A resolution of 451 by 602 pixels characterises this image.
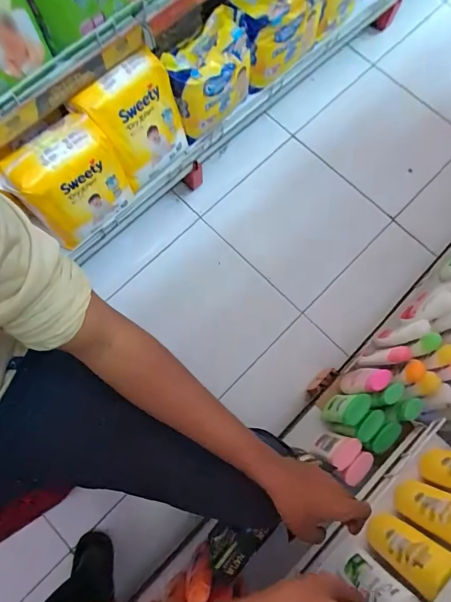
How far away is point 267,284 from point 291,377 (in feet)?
0.847

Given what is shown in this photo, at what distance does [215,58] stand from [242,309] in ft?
1.924

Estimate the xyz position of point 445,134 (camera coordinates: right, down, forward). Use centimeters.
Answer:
(71.4, -53.9, 123.7)

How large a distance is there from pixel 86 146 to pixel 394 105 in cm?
105.9

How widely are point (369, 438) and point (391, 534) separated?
227 millimetres

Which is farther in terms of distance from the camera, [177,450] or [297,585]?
[177,450]

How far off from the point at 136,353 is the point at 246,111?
840mm

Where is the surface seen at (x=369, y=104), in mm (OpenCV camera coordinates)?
(484, -662, 1283)

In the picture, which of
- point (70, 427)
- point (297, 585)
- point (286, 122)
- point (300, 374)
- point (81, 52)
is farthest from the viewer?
point (286, 122)

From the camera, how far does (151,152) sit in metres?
0.848

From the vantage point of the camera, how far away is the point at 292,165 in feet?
3.724

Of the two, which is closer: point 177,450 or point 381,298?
point 177,450

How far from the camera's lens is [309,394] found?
985 mm

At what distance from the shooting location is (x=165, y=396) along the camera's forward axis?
16.80 inches

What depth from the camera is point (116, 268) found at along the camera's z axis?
0.979 m

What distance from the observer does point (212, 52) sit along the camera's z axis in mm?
795

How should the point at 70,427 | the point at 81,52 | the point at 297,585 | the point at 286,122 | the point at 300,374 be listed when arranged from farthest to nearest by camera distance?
the point at 286,122, the point at 300,374, the point at 81,52, the point at 70,427, the point at 297,585

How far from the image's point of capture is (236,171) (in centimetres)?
111.0

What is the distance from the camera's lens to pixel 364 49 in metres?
1.241

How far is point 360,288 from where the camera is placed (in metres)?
1.057

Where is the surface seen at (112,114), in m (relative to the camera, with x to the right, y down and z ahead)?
(-0.220, -0.363, 0.743)

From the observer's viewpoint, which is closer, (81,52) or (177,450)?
(177,450)

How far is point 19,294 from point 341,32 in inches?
49.15
